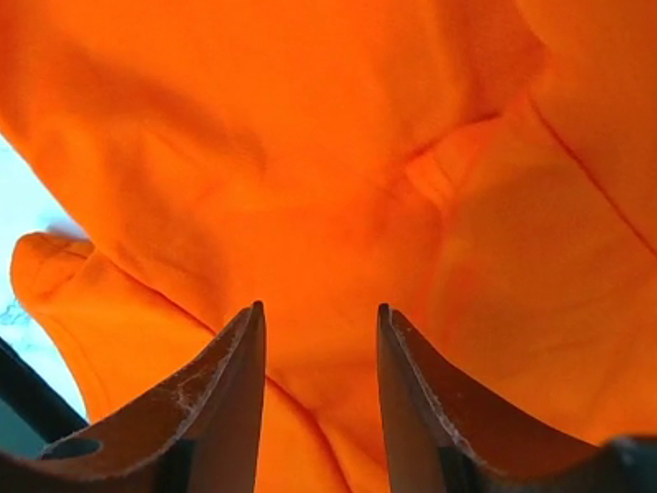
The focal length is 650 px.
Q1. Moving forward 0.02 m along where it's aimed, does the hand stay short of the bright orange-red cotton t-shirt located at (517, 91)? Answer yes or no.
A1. Yes

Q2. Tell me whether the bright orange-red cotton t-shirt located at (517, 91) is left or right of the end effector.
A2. It's right for the bright orange-red cotton t-shirt located at (517, 91).

